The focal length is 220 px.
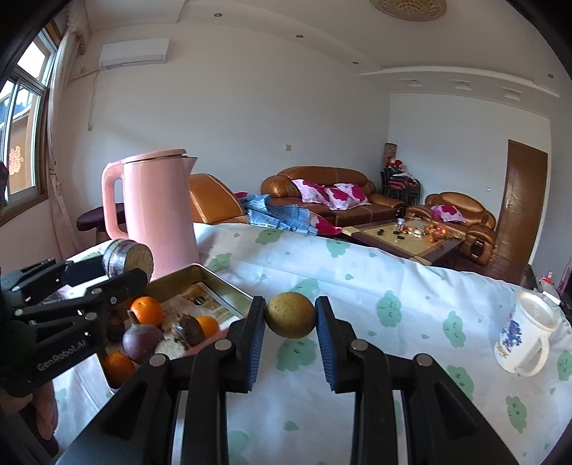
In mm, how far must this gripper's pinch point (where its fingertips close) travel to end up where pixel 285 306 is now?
22

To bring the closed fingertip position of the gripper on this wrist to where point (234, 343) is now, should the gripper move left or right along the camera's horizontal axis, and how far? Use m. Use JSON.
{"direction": "left", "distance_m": 0.022}

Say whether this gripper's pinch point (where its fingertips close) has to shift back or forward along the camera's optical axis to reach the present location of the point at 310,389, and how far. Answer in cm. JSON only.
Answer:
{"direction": "forward", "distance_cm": 6.2}

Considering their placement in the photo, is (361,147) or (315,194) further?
(361,147)

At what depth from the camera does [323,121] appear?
2925 mm

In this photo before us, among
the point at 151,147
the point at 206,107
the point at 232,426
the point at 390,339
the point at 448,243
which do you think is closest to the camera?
the point at 232,426

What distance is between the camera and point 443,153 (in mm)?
3019

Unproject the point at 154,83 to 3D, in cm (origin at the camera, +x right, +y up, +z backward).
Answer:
(-144.8, 176.2, -153.0)

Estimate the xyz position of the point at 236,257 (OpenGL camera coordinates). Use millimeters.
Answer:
(-102, -22, -416)

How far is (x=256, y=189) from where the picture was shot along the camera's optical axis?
271.2cm

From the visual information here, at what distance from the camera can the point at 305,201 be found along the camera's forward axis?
2.368 m

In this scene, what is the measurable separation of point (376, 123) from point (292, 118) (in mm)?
2038

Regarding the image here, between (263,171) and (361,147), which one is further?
(361,147)

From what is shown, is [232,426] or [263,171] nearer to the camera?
[232,426]

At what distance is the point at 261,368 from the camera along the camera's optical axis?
21.4 cm

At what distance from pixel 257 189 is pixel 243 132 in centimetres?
75.7

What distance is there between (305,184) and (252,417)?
252.0cm

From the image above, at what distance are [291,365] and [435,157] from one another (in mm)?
4404

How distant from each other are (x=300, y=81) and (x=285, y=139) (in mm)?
973

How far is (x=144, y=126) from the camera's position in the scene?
1.679 meters

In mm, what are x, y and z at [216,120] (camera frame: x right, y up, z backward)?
(-828, 1454, -2125)

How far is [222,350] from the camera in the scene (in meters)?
0.073

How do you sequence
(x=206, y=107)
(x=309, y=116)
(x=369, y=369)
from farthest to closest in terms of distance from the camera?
(x=309, y=116), (x=206, y=107), (x=369, y=369)

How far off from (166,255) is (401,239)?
1.646m

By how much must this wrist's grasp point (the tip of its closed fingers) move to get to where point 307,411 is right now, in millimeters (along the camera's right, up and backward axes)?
(17, -121, -36)

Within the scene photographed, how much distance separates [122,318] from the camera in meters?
0.234

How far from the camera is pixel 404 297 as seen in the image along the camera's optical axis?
0.316 metres
